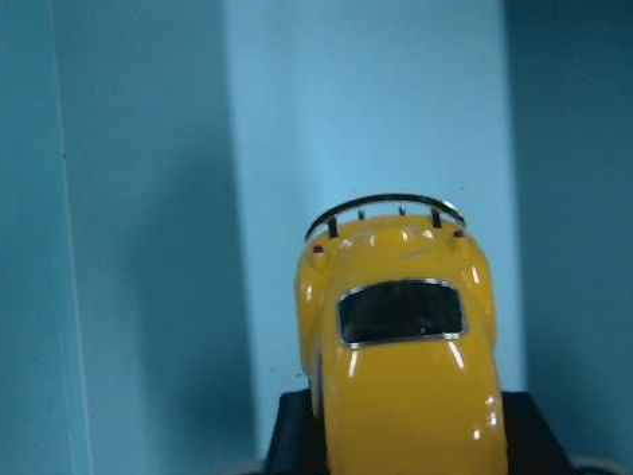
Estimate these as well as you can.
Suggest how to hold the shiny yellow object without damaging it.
Grip its sides gently
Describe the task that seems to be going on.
Gripping or moving a toy car
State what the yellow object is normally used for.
It is normally used for play or as a display model.
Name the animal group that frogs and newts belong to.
Amphibians
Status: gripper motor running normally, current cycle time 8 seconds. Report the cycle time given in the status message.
8 seconds
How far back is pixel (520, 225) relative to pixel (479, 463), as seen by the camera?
9.0 cm
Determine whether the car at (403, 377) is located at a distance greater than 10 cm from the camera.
yes
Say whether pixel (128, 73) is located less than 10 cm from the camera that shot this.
no
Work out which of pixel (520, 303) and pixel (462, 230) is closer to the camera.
pixel (462, 230)
